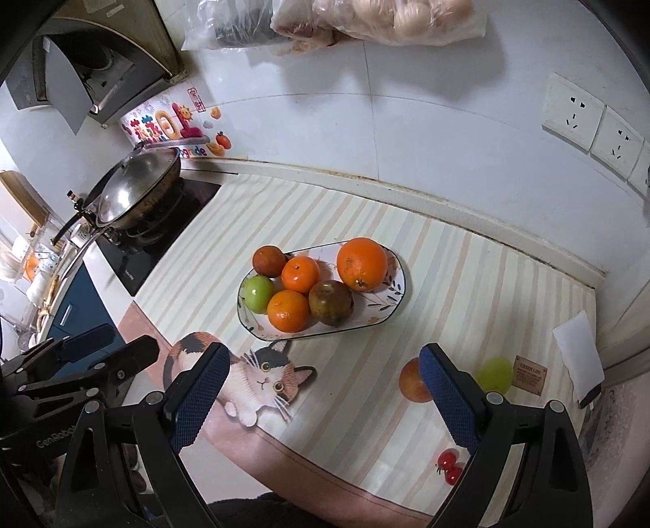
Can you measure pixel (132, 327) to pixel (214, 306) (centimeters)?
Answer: 25.9
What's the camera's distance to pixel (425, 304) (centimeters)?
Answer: 37.6
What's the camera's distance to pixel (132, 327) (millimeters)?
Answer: 466
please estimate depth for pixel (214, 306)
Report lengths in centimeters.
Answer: 45.0
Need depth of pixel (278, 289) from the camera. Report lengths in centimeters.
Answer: 40.9
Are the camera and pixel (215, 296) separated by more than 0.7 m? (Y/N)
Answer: N.
